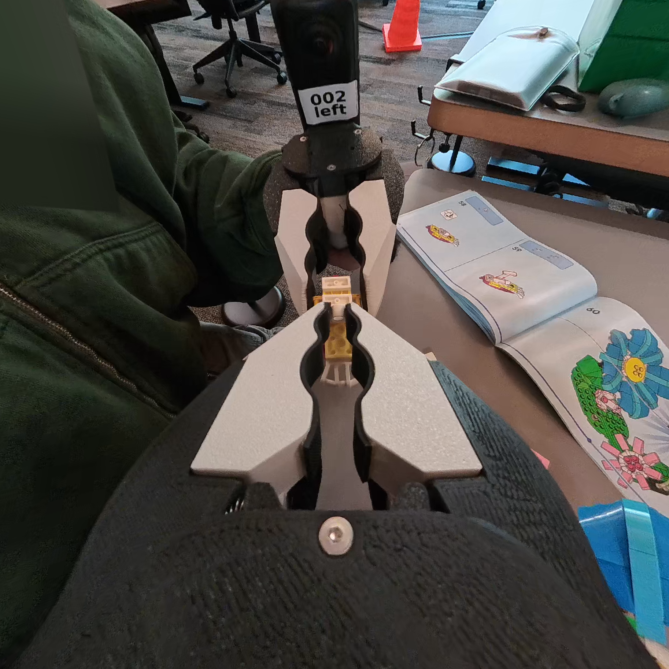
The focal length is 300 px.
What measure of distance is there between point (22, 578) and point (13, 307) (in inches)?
5.54

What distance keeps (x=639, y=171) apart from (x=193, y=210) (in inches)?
19.90

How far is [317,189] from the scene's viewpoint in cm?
20.8

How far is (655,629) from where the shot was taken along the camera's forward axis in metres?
0.114

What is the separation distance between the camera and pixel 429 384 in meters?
0.086

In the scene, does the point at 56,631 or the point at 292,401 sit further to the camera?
the point at 292,401

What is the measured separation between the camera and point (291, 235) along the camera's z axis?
185 mm

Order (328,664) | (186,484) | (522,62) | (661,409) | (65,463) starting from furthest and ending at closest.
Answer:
1. (522,62)
2. (661,409)
3. (65,463)
4. (186,484)
5. (328,664)

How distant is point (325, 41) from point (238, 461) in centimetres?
21.6

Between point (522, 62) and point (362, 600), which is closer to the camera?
point (362, 600)

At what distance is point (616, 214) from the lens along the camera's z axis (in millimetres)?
353

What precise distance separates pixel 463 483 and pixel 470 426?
0.016 meters

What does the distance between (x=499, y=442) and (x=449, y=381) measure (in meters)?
0.022

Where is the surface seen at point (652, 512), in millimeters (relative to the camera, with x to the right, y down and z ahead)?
(136, 76, 124)

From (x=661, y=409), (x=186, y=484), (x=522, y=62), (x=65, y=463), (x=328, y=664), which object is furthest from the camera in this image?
(x=522, y=62)

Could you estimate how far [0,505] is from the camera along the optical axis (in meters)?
0.147

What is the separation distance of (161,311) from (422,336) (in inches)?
9.58

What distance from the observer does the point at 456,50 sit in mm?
2350

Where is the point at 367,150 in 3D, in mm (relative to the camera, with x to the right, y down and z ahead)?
(23, -129, 206)

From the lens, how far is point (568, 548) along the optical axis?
52 millimetres

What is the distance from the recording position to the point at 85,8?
21.7 centimetres

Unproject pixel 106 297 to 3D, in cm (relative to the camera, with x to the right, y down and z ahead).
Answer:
(-15.5, -2.5, 20.3)
